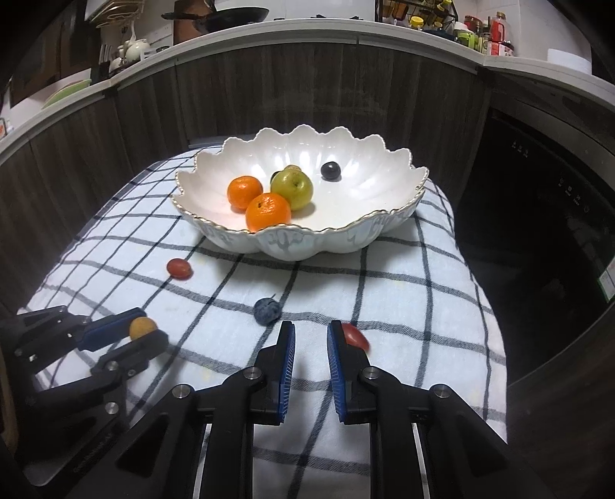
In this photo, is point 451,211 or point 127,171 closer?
point 451,211

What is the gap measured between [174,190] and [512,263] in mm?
711

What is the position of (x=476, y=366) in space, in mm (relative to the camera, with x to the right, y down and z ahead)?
(128, 79, 136)

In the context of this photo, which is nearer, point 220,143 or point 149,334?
point 149,334

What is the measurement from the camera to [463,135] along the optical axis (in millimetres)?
541

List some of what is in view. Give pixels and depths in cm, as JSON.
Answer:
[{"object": "stem", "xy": [273, 298], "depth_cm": 19.4}, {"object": "yellow-green apple", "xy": [292, 187], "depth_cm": 23.9}, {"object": "wide white scalloped ceramic bowl", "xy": [346, 238], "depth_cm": 17.0}, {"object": "oblong red grape", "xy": [356, 336], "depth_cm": 14.8}, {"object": "dark grape", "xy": [331, 170], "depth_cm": 31.5}]

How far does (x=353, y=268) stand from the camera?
0.214 metres

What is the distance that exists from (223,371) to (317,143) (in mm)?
339

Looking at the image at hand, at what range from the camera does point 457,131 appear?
1.764 ft

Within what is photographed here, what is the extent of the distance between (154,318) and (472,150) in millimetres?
855

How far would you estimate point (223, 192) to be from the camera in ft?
0.950

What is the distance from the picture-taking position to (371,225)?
6.39 inches

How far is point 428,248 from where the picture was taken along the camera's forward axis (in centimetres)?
22.6

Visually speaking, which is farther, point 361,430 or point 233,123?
point 233,123

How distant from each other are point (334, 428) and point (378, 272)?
0.138 meters

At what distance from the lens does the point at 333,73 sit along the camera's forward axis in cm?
50.3

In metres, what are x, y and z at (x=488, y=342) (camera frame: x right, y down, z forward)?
(0.151, 0.067, 0.152)

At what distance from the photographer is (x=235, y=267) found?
219mm
